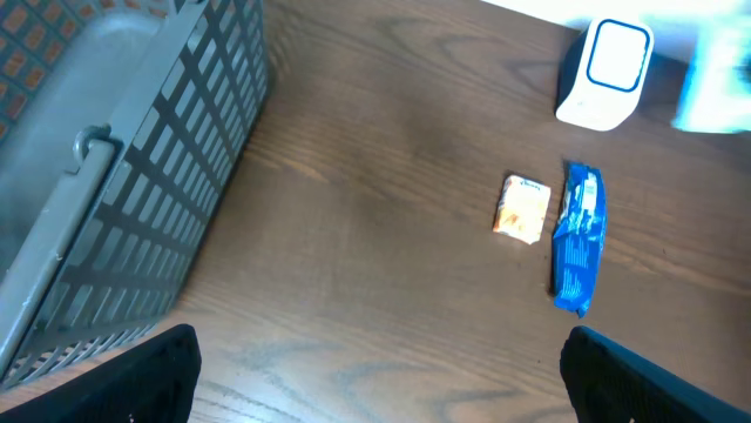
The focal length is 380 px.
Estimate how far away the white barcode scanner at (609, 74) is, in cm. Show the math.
Physical size ≈ 10.4 cm
Edges: (563, 62), (642, 83)
Apparent size = √((642 - 563)² + (83 - 62)²) = 82 px
Depth = focal length · physical size / apparent size = 380 · 10.4 / 82 = 48.2 cm
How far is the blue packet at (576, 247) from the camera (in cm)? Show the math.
Physical size ≈ 18.5 cm
Edges: (563, 308), (594, 168)
Apparent size = √((594 - 563)² + (308 - 168)²) = 143 px
Depth = focal length · physical size / apparent size = 380 · 18.5 / 143 = 49.2 cm
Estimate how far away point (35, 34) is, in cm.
42.4
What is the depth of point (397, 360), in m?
0.434
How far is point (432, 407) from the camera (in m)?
0.425
